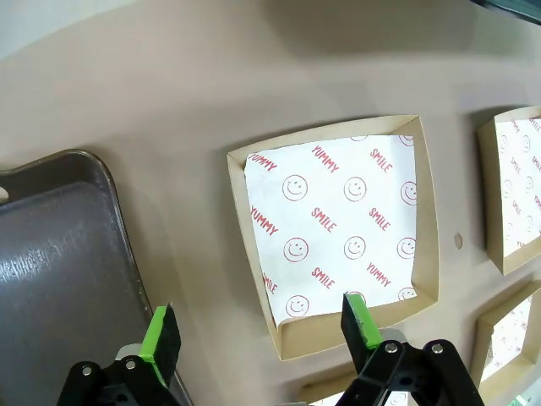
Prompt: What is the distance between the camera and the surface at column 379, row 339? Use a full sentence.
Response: The surface at column 379, row 339 appears at a camera distance of 0.105 meters.

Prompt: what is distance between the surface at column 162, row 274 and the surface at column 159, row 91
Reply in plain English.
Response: Straight-line distance, the surface at column 162, row 274 to the surface at column 159, row 91: 0.129 meters.

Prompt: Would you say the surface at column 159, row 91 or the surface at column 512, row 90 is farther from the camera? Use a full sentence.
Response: Of the surface at column 159, row 91 and the surface at column 512, row 90, the camera is farther from the surface at column 512, row 90.

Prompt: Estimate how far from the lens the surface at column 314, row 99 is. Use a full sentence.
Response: The surface at column 314, row 99 sits 0.208 meters from the camera.

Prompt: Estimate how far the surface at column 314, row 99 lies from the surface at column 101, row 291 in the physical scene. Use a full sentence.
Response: The distance from the surface at column 101, row 291 to the surface at column 314, row 99 is 0.210 meters.

